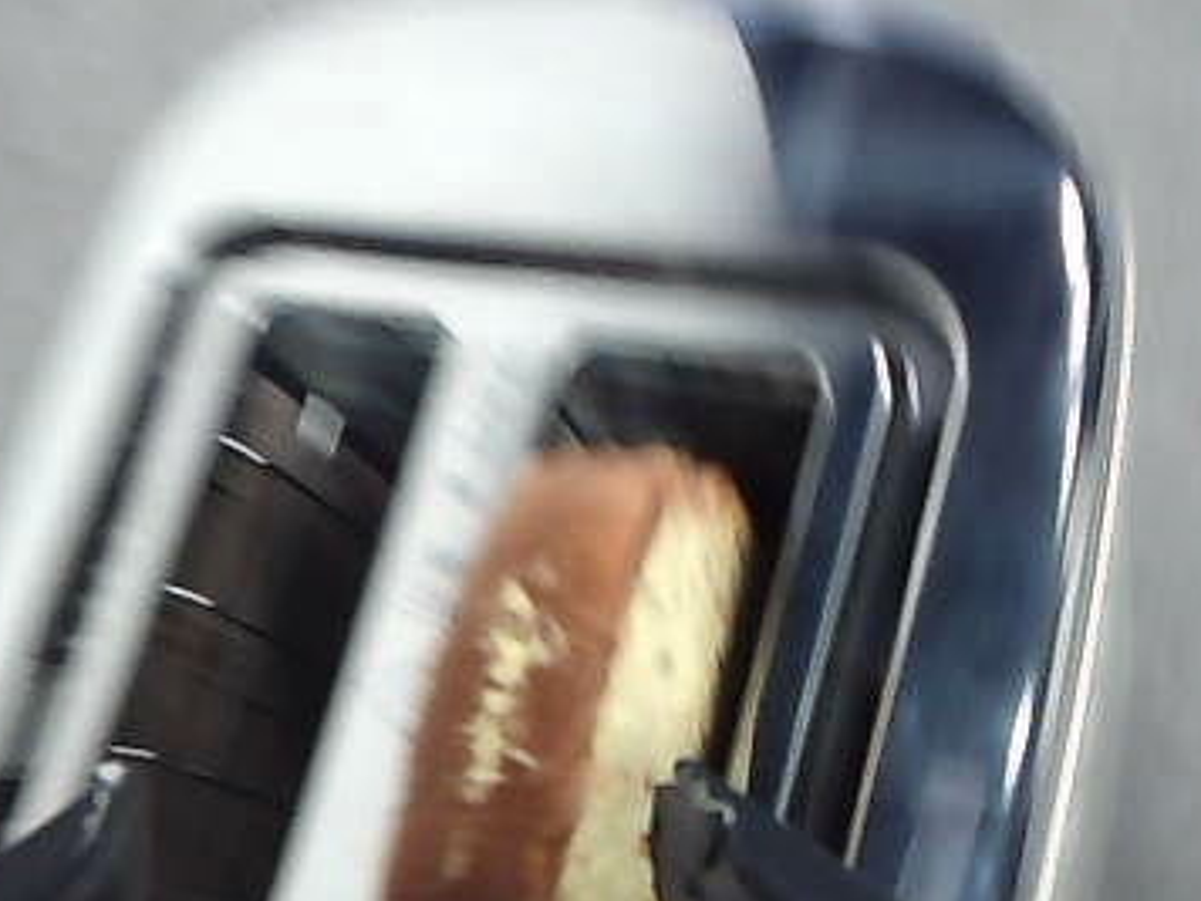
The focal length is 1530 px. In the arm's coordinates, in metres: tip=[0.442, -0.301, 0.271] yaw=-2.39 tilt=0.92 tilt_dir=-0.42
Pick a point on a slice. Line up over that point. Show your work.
Slice: at (534, 845)
Where the gripper would land: (514, 873)
Gap right in the picture ≈ 0.001 m
Gap up in the picture ≈ 0.003 m
Picture right, in the arm's axes = (cos(yaw), sin(yaw)) = (cos(-2.39), sin(-2.39)) = (-0.731, -0.683)
Picture up, in the arm's axes = (-sin(yaw), cos(yaw)) = (0.683, -0.731)
Move = gap right × picture right + gap up × picture up = 0.001 × (-0.731, -0.683) + 0.003 × (0.683, -0.731) = (0.001, -0.003) m
New position = tip + move = (0.442, -0.301) + (0.001, -0.003) = (0.443, -0.304) m
Distance to move = √(0.001² + (-0.003)²) = 0.003 m
Lined up already (within 0.02 m)? 0.003 < 0.02, so yes
